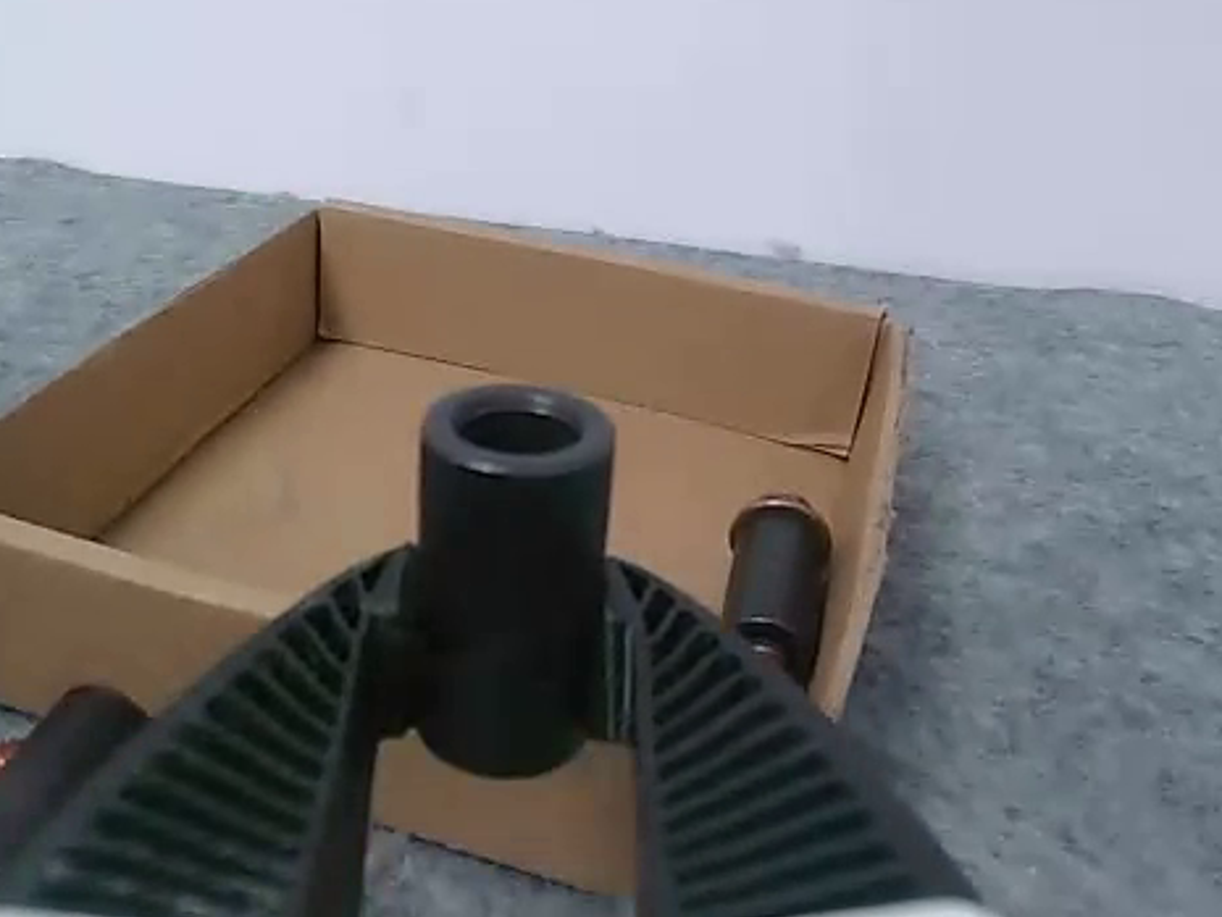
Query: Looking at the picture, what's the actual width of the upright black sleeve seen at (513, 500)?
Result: approx. 1.9 centimeters
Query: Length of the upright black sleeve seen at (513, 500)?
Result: approx. 3.8 centimeters
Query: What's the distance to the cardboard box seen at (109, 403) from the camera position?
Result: approx. 24.2 centimeters
